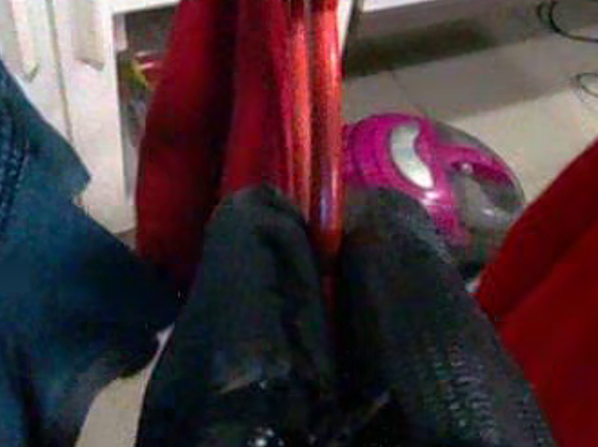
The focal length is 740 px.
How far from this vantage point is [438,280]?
0.072m

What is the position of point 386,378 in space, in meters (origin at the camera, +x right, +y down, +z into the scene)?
(0.007, 0.013, 0.064)

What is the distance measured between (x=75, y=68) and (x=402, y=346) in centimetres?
73.3

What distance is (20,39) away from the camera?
68.0 centimetres

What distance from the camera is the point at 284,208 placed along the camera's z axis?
7.9cm

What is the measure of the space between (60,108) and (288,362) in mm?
763

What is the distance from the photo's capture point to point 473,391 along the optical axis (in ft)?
0.201

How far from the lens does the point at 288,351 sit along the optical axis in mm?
62

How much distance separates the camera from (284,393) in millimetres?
59

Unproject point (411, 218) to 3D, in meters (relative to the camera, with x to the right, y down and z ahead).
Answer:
(0.012, -0.001, 0.081)

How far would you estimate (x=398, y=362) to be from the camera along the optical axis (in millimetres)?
64

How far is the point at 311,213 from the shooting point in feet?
0.277

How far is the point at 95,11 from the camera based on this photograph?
69.2cm

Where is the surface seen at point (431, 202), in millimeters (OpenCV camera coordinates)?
(163, -27, 913)
